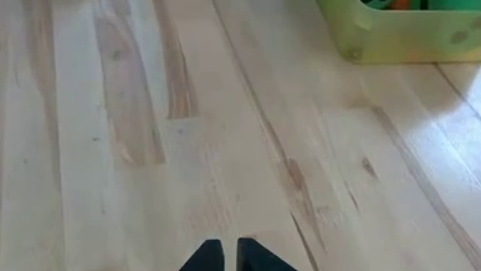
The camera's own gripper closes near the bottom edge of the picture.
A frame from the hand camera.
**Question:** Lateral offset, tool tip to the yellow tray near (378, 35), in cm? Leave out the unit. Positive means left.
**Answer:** -16.5

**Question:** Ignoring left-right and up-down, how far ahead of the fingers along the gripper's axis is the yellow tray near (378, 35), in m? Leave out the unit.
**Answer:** 0.326

